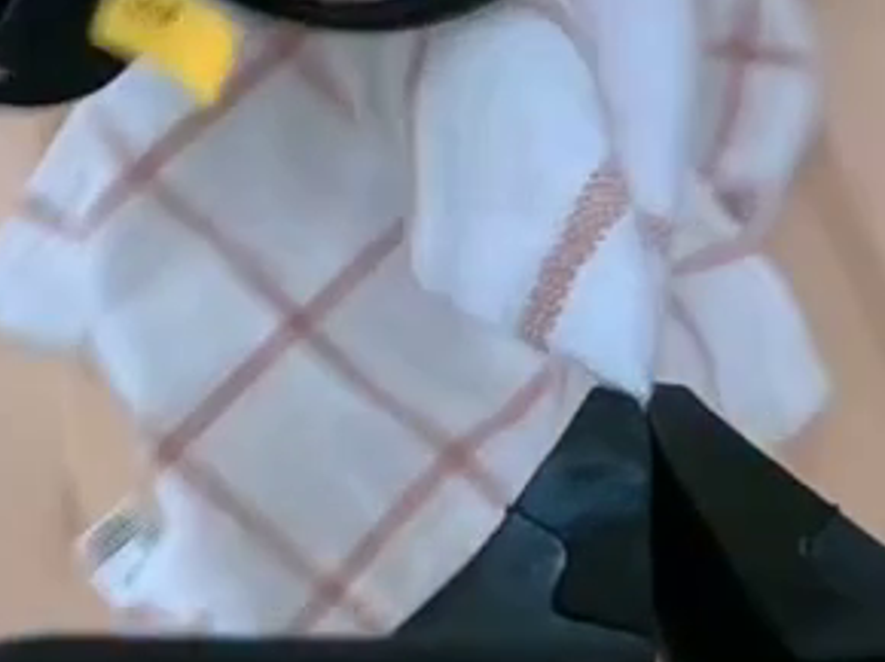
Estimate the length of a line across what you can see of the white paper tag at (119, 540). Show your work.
Real size ~ 3.2 cm
Edges: (101, 593), (134, 501)
Size in pixels = sqrt((134 - 101)**2 + (593 - 501)**2) = 98 px
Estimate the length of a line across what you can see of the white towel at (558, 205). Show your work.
Real size ~ 23.1 cm
Edges: (134, 411), (815, 82)
Size in pixels = sqrt((815 - 134)**2 + (411 - 82)**2) = 756 px
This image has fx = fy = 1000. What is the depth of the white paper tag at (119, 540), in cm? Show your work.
Depth = focal length * real size / size in pixels = 1000 * 3.2 / 98 = 32.7 cm
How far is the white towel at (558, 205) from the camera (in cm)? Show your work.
Depth = focal length * real size / size in pixels = 1000 * 23.1 / 756 = 30.6 cm
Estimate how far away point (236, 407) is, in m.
0.30
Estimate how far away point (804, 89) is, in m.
0.30
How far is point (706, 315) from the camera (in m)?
0.29
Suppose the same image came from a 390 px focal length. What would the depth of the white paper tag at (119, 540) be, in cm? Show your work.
Depth = focal length * real size / size in pixels = 390 * 3.2 / 98 = 12.7 cm
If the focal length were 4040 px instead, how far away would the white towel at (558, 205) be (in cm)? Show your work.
Depth = focal length * real size / size in pixels = 4040 * 23.1 / 756 = 123.4 cm
